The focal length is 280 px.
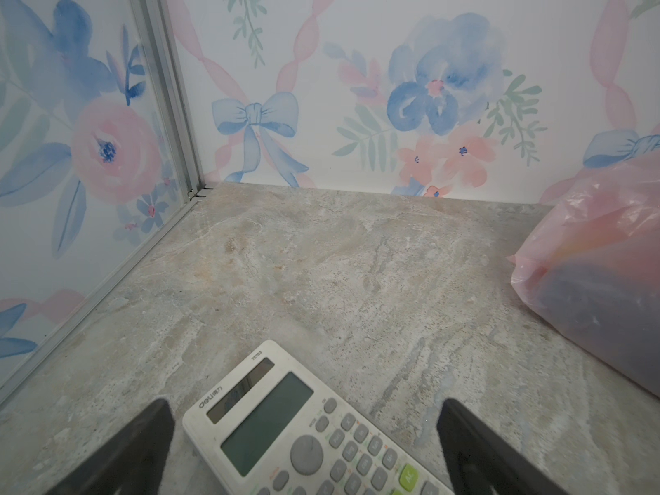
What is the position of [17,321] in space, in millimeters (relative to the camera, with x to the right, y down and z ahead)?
(-297, 65, 236)

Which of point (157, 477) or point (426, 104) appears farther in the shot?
point (426, 104)

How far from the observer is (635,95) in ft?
1.323

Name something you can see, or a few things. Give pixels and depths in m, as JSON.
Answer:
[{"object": "dark mass", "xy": [625, 308], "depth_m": 0.212}, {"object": "white calculator", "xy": [283, 420], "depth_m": 0.167}]

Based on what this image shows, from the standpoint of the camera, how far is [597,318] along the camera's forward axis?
22.5cm

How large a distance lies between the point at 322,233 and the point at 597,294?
25.4 centimetres

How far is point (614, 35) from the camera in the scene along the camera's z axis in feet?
1.220

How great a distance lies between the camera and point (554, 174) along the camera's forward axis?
1.510 feet

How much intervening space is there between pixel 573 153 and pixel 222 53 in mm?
535

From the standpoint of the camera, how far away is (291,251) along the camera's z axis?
0.322 metres

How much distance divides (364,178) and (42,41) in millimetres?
412

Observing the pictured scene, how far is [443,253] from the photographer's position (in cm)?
33.6

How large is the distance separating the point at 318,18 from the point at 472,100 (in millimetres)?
238

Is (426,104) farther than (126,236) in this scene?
Yes

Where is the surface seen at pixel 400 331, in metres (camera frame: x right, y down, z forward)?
(0.060, 0.068, 0.245)

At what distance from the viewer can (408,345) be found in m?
0.233

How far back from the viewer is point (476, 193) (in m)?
0.481

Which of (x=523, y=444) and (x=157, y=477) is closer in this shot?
(x=157, y=477)
